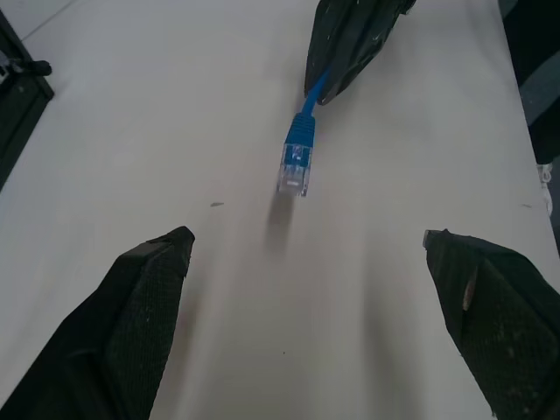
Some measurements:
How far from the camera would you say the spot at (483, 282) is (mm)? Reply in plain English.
Along the camera's viewing axis, the spot at (483, 282) is 73 millimetres out.

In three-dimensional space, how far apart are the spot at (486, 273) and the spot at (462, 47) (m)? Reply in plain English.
Straight-line distance, the spot at (486, 273) to the spot at (462, 47): 0.247 metres.

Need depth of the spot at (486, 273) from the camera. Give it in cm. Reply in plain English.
The estimated depth of the spot at (486, 273) from the camera is 7.2 centimetres.

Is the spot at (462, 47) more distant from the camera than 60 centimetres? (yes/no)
No.

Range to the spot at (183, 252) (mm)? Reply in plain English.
The depth of the spot at (183, 252) is 96 millimetres.

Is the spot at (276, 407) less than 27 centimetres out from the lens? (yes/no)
Yes.

